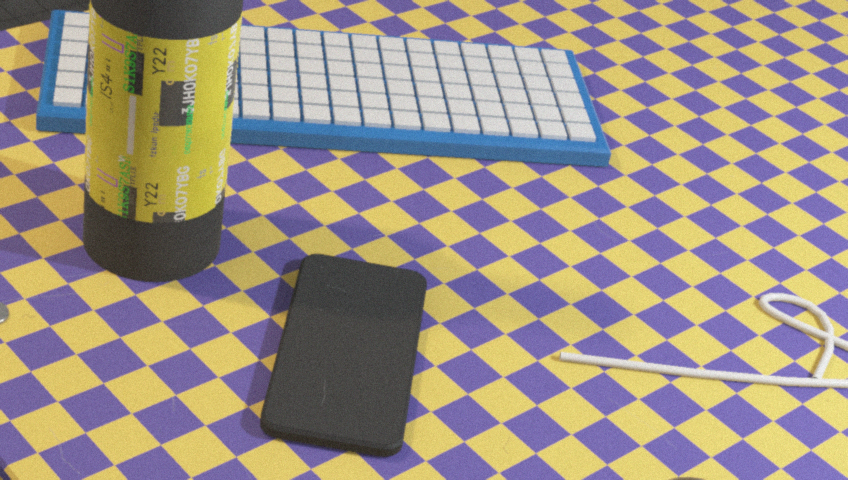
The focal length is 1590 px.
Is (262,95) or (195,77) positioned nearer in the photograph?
(195,77)

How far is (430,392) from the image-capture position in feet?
2.691

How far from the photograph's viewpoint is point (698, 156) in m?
1.051

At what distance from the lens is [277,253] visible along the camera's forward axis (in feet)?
2.940

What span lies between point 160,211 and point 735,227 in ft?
1.205

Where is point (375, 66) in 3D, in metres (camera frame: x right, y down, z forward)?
(-0.032, -0.114, 1.048)

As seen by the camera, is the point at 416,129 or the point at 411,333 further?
the point at 416,129

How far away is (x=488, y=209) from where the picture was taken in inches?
37.94

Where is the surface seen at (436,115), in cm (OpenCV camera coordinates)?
(0.8, -7.9, 101.0)

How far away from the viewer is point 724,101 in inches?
43.96

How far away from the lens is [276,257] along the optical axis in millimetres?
893

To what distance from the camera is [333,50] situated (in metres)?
1.057

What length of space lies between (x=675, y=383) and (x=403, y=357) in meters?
0.150

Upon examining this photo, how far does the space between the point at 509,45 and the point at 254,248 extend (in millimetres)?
296

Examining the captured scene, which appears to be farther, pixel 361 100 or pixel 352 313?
pixel 361 100

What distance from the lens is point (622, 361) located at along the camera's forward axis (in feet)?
2.813

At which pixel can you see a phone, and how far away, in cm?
(346,356), 82.0 cm
